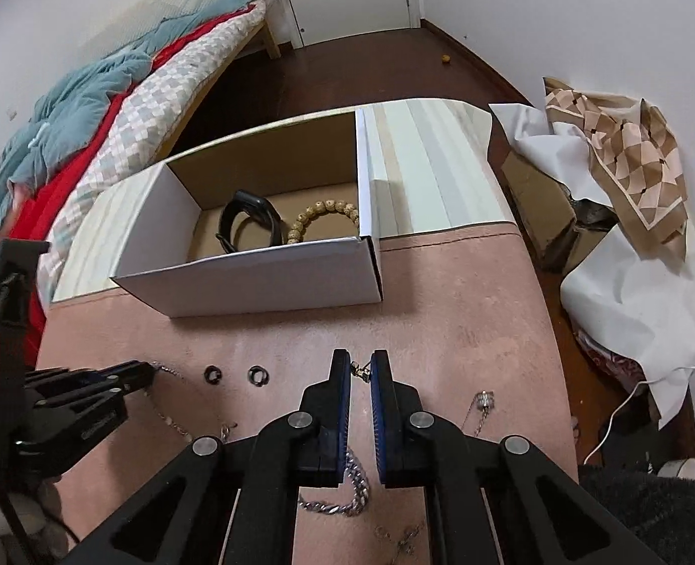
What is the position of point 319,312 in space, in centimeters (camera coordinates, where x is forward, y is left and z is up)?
(20.4, 1.9, -2.0)

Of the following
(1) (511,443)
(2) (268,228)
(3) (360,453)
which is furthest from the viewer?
(2) (268,228)

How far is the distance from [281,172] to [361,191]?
12.3cm

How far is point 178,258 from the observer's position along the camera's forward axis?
0.241 metres

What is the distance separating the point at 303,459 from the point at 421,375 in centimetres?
12.1

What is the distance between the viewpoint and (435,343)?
0.179m

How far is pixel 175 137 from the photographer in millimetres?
611

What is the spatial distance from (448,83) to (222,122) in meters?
1.097

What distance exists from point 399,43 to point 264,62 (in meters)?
0.937

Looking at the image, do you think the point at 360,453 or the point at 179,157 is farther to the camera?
the point at 179,157

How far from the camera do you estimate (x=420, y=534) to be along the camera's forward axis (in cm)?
12.5

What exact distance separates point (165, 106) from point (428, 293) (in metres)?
0.719

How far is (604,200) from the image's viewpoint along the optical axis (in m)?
0.441

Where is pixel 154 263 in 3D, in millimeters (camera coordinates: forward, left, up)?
(211, 153, 15)

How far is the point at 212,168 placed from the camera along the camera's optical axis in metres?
0.237

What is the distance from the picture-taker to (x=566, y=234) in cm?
49.8

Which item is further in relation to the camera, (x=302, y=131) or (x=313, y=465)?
(x=302, y=131)

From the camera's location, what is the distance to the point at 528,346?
164 mm

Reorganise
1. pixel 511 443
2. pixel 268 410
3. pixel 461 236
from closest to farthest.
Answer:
pixel 511 443 → pixel 268 410 → pixel 461 236

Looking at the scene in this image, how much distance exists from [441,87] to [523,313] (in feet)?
4.284

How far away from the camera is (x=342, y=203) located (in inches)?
9.23

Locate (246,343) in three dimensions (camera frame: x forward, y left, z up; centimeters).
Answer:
(20.4, 7.0, -4.2)
